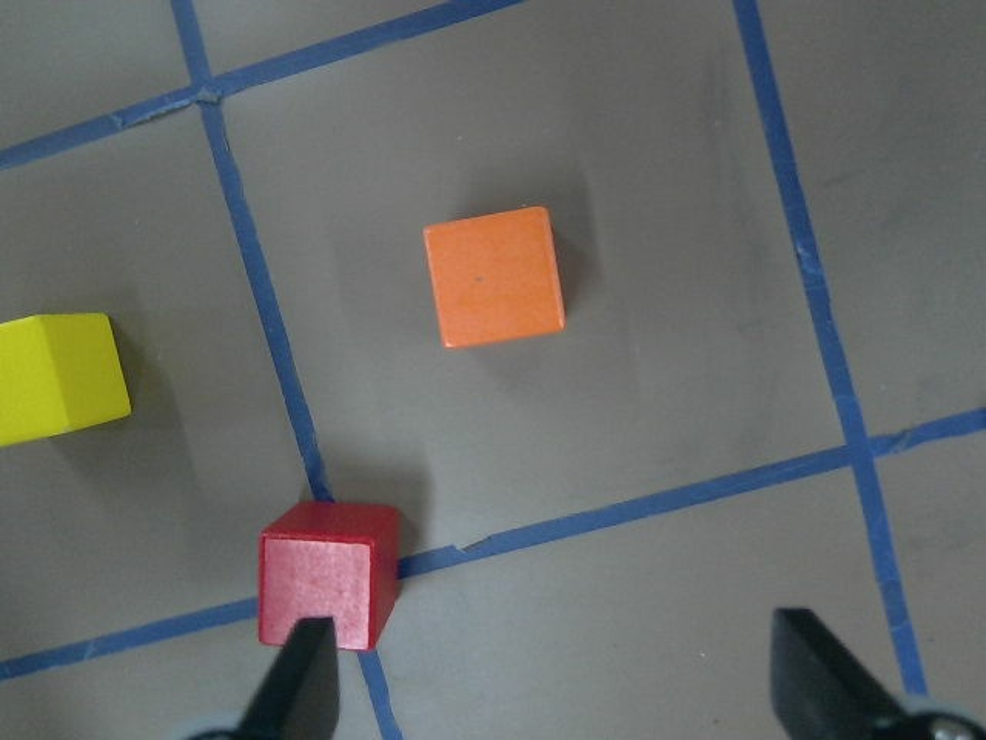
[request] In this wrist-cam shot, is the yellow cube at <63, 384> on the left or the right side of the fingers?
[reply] Left
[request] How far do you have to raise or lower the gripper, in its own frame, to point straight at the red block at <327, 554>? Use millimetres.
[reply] Down 32 millimetres
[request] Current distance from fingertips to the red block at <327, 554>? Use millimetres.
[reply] 156 millimetres
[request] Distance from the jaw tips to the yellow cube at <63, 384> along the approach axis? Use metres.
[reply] 0.141 metres
